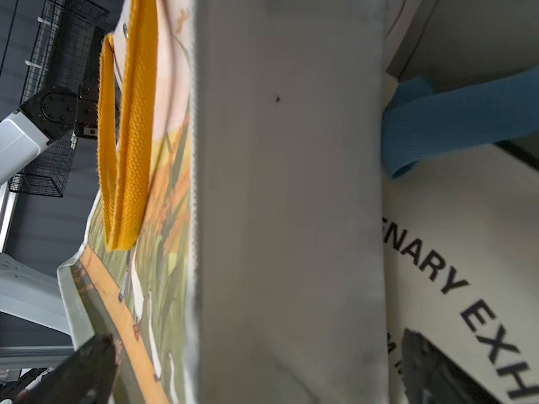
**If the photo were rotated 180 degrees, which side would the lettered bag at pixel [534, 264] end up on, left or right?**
left

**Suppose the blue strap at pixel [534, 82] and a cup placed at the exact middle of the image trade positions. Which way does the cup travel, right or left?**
right

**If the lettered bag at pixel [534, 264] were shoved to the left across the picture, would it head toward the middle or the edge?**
the middle

